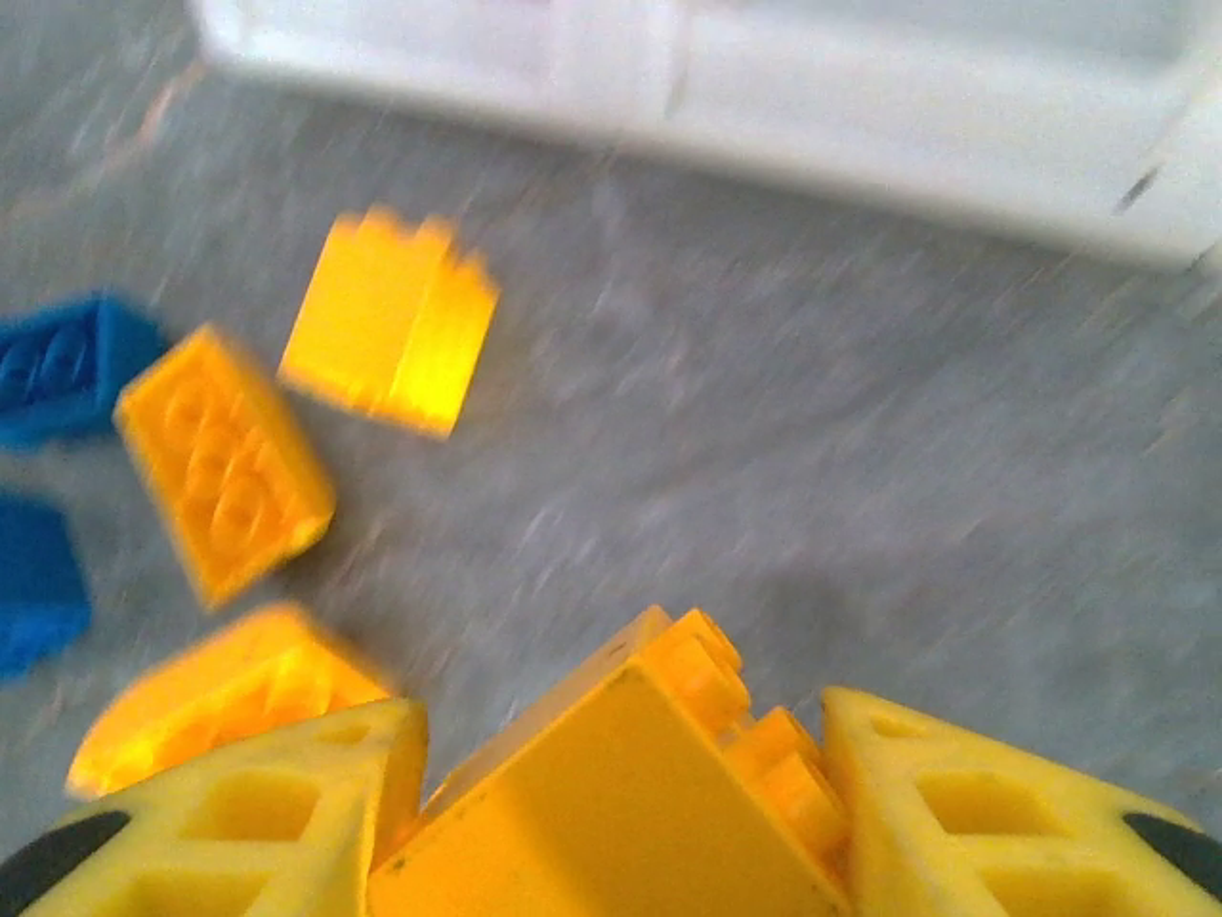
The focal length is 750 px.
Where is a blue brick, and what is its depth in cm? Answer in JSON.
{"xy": [69, 354], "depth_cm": 20.6}
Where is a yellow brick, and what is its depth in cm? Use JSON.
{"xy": [239, 486], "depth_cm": 18.3}
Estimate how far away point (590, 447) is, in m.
0.185
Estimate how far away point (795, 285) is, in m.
0.181
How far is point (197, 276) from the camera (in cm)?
22.6
